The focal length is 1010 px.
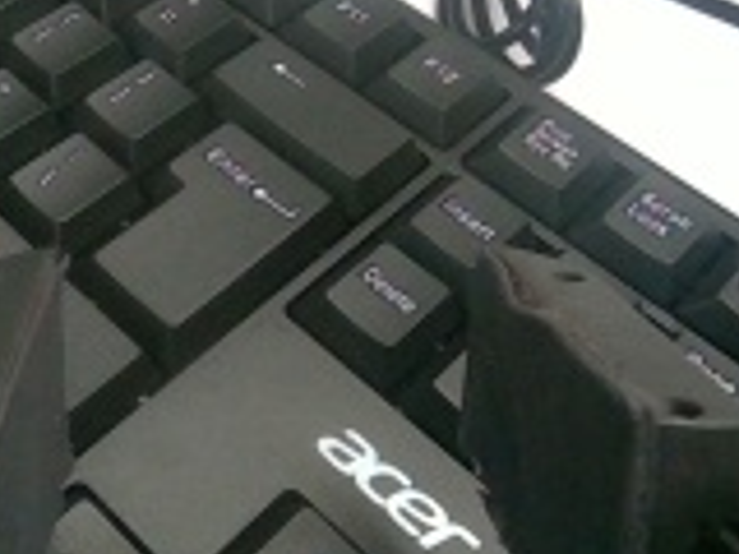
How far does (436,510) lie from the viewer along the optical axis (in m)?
0.130

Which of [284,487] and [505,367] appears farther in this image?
[284,487]

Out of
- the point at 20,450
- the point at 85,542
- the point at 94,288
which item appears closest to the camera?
the point at 20,450

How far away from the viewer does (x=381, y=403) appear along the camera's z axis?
0.448 feet

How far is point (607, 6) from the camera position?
0.227 metres

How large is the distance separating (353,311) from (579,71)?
0.097 meters

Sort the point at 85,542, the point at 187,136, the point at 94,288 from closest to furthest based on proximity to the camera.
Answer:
the point at 85,542
the point at 94,288
the point at 187,136

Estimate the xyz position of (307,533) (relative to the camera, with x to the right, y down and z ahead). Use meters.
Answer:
(-0.008, 0.031, 0.121)

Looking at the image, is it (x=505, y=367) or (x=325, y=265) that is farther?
(x=325, y=265)

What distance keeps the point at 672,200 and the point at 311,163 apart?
2.16 inches

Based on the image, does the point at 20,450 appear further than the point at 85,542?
No

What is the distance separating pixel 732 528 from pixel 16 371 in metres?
0.054

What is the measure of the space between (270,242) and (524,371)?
2.39 inches

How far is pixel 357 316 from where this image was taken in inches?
5.50

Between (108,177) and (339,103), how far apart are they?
1.59 inches

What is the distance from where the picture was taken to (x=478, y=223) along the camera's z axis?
0.504ft

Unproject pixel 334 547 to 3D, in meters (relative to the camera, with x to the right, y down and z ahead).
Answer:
(-0.005, 0.032, 0.121)

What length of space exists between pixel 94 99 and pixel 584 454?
4.04 inches

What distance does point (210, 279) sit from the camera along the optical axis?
139 mm

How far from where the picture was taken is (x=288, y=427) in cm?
13.2

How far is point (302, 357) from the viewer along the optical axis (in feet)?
0.455

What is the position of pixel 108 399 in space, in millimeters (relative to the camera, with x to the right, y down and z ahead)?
(-34, 16, 127)

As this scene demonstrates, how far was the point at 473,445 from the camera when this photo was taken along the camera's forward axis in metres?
0.107
